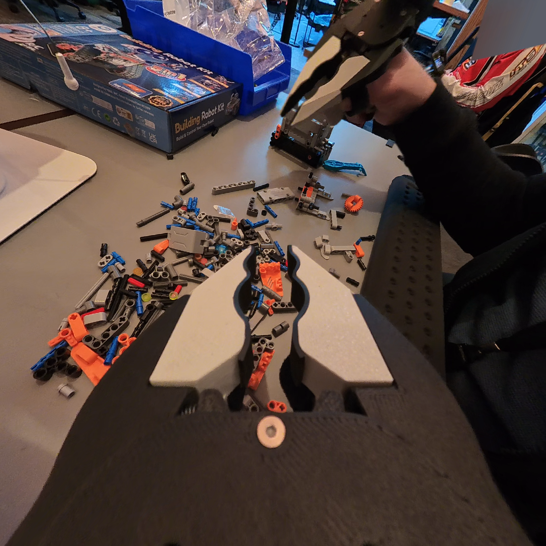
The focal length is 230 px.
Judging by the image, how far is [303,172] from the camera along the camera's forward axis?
419 millimetres

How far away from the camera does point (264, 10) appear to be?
51.7 cm

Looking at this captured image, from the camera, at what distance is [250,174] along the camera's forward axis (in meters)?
0.377

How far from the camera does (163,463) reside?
0.146ft

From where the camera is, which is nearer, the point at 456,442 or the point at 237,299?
the point at 456,442

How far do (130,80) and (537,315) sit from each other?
57.5 cm

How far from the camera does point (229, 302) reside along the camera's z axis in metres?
0.090

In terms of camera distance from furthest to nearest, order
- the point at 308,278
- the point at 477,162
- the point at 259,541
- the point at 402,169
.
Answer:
the point at 402,169, the point at 477,162, the point at 308,278, the point at 259,541

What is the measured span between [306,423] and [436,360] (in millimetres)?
241

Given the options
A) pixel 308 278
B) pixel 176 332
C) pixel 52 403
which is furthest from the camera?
pixel 52 403

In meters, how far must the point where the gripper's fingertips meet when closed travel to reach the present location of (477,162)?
0.373

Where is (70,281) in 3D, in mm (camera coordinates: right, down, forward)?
(-183, 8, 208)

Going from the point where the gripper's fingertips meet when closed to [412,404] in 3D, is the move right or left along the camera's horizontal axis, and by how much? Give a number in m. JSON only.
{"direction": "right", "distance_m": 0.035}

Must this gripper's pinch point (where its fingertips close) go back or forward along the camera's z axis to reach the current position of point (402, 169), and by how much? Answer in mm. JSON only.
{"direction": "forward", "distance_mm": 381}

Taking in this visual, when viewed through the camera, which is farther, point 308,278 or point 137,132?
point 137,132

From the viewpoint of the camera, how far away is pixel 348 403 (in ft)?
0.205

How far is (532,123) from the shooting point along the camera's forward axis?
270.6 cm

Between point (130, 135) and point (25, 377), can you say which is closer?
point (25, 377)

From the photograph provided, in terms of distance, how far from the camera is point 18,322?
18.0 cm

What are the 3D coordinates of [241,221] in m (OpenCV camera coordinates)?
(-0.042, -0.068, 0.299)

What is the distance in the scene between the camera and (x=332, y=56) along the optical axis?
0.885 ft

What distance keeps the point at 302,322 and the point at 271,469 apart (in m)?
0.044

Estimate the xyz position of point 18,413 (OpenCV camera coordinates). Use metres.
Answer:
(-0.167, 0.092, 0.150)

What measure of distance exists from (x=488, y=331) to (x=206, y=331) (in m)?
0.313

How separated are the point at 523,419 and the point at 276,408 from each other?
0.207 metres

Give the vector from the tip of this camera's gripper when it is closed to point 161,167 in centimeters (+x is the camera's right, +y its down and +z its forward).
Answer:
(-16.1, -13.6, 17.9)

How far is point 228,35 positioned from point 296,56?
16.044 feet
